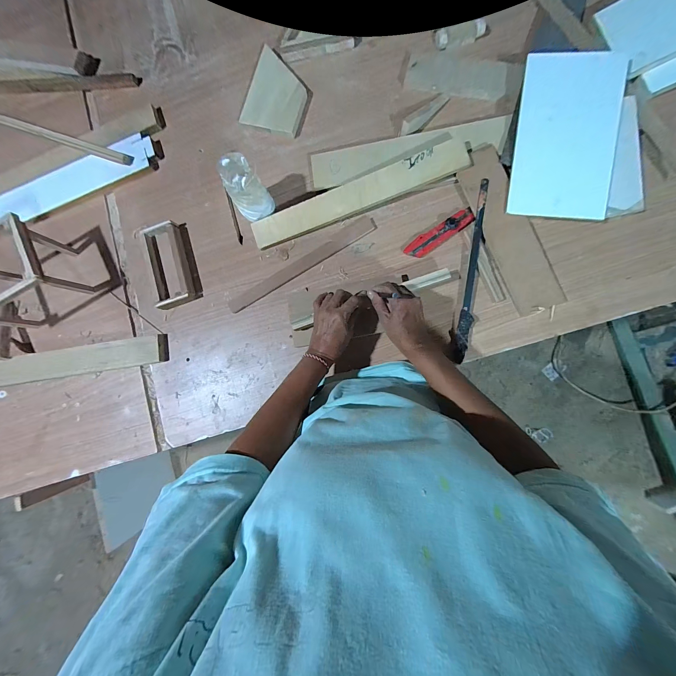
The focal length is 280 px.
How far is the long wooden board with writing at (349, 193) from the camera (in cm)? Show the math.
Edge pixels: (256, 242), (466, 150)
Actual span across the line of sight ~ 41.4 cm
Span in the image = sqrt((466 - 256)**2 + (242 - 150)**2) = 229 px
Depth = focal length * actual span / span in the image = 280 * 41.4 / 229 = 50.6 cm
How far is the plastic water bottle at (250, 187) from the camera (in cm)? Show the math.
Edge pixels: (223, 155), (264, 218)
Actual span across the line of sight ~ 13.4 cm
Span in the image = sqrt((264 - 223)**2 + (218 - 155)**2) = 75 px
Depth = focal length * actual span / span in the image = 280 * 13.4 / 75 = 50.0 cm
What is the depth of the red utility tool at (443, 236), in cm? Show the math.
Edge pixels: (407, 255), (472, 212)
Actual span across the line of sight ~ 14.0 cm
Span in the image = sqrt((472 - 407)**2 + (255 - 212)**2) = 78 px
Depth = focal length * actual span / span in the image = 280 * 14.0 / 78 = 50.3 cm
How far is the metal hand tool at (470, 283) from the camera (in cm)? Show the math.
Edge pixels: (488, 179), (452, 357)
Actual span across the line of sight ~ 31.1 cm
Span in the image = sqrt((488 - 452)**2 + (357 - 179)**2) = 182 px
Depth = focal length * actual span / span in the image = 280 * 31.1 / 182 = 47.8 cm
